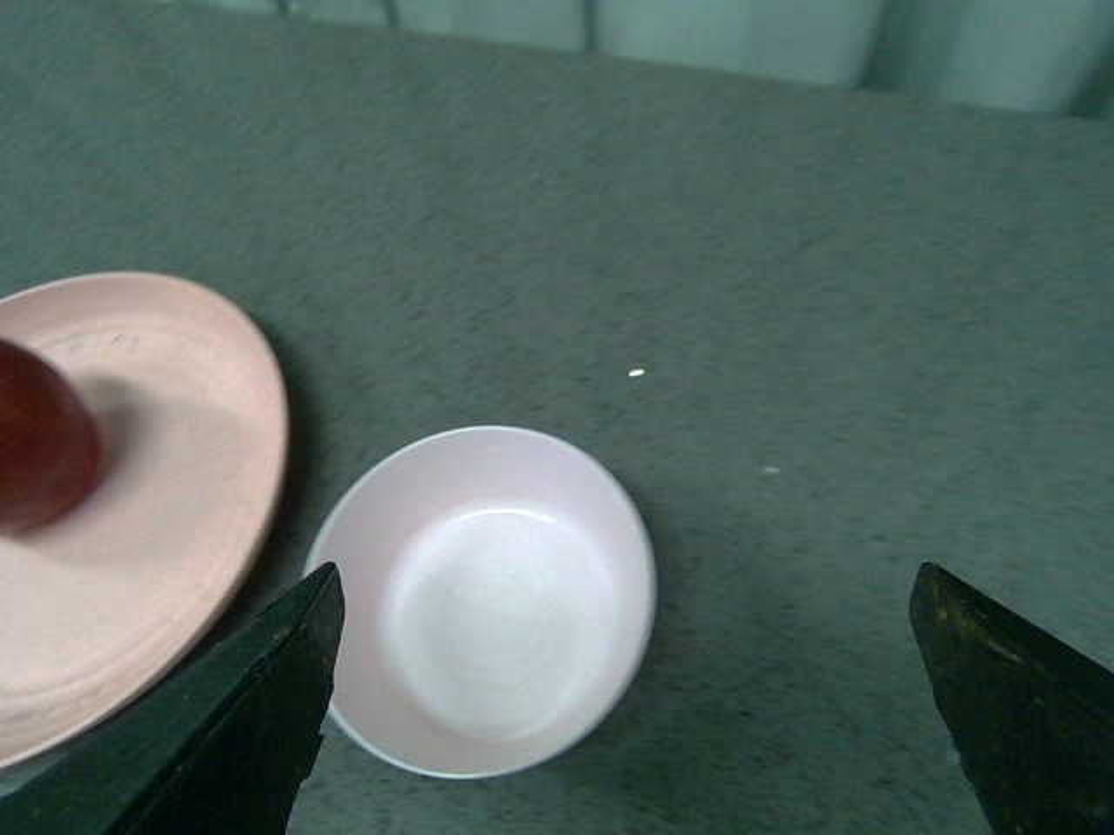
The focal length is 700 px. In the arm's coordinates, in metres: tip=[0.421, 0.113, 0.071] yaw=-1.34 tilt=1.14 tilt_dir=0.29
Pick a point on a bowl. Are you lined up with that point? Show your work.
Bowl: pixel (491, 597)
Going straight down, the gripper lands at: (633, 774)
Error right in the picture ~ -0.052 m
Error up in the picture ~ 0.063 m
Picture right, in the arm's axes = (cos(yaw), sin(yaw)) = (cos(-1.34), sin(-1.34)) = (0.229, -0.973)
Picture up, in the arm's axes = (-sin(yaw), cos(yaw)) = (0.973, 0.229)
Move = error right * picture right + error up * picture up = -0.052 * (0.229, -0.973) + 0.063 * (0.973, 0.229) = (0.049, 0.065) m
Target = tip + move = (0.421, 0.113) + (0.049, 0.065) = (0.470, 0.178) m
Length of the move = sqrt(0.049**2 + 0.065**2) = 0.081 m
Lined up (within 0.02 m)? 0.081 >= 0.02, so no
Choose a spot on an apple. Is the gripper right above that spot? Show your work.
Apple: pixel (40, 435)
Going straight down, the gripper lands at: (633, 774)
Error right in the picture ~ -0.230 m
Error up in the picture ~ 0.114 m
Picture right, in the arm's axes = (cos(yaw), sin(yaw)) = (cos(-1.34), sin(-1.34)) = (0.229, -0.973)
Picture up, in the arm's axes = (-sin(yaw), cos(yaw)) = (0.973, 0.229)
Move = error right * picture right + error up * picture up = -0.230 * (0.229, -0.973) + 0.114 * (0.973, 0.229) = (0.058, 0.250) m
Target = tip + move = (0.421, 0.113) + (0.058, 0.250) = (0.479, 0.363) m
Length of the move = sqrt(0.058**2 + 0.250**2) = 0.257 m
Lined up (within 0.02 m)? 0.257 >= 0.02, so no
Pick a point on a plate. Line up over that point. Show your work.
Plate: pixel (155, 503)
Going straight down, the gripper lands at: (633, 774)
Error right in the picture ~ -0.208 m
Error up in the picture ~ 0.108 m
Picture right, in the arm's axes = (cos(yaw), sin(yaw)) = (cos(-1.34), sin(-1.34)) = (0.229, -0.973)
Picture up, in the arm's axes = (-sin(yaw), cos(yaw)) = (0.973, 0.229)
Move = error right * picture right + error up * picture up = -0.208 * (0.229, -0.973) + 0.108 * (0.973, 0.229) = (0.057, 0.227) m
Target = tip + move = (0.421, 0.113) + (0.057, 0.227) = (0.478, 0.340) m
Length of the move = sqrt(0.057**2 + 0.227**2) = 0.234 m
Lined up before the move (within 0.02 m)? 0.234 >= 0.02, so no
